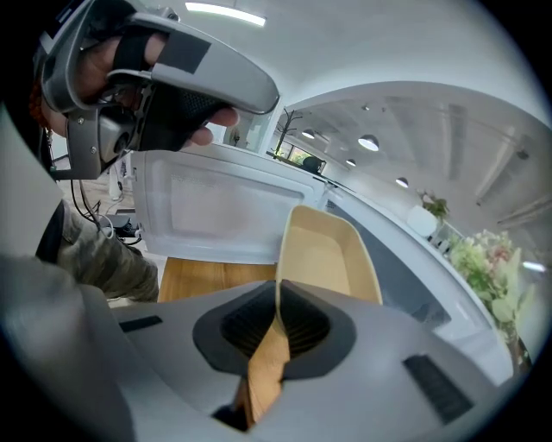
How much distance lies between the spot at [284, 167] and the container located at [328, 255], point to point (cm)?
Approx. 16.5 cm.
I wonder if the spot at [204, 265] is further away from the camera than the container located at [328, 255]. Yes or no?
Yes.
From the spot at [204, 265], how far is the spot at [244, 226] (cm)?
Approx. 14.5 cm.
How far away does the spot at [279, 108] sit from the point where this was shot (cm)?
Approx. 244.5 cm.
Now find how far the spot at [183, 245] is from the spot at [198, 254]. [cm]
Approx. 4.3 cm.
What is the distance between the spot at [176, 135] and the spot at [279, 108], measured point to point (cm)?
Approx. 340.8 cm.
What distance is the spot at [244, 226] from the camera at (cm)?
Approx. 28.3 cm.
